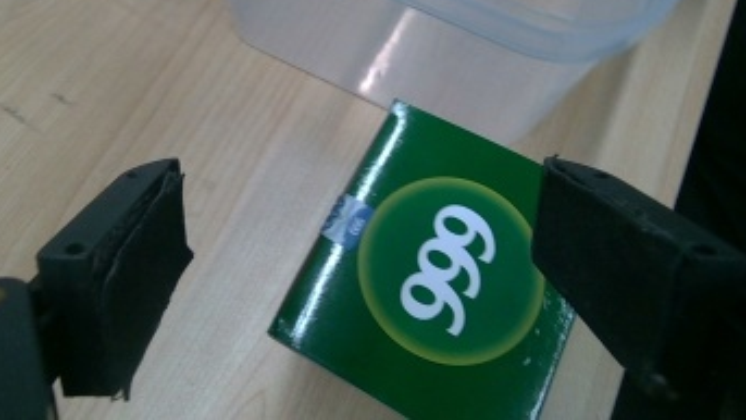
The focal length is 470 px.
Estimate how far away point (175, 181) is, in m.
0.09
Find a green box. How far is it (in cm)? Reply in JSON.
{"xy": [423, 307], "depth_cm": 13.5}
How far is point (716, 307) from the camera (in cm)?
6.2
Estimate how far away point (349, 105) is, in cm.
24.4
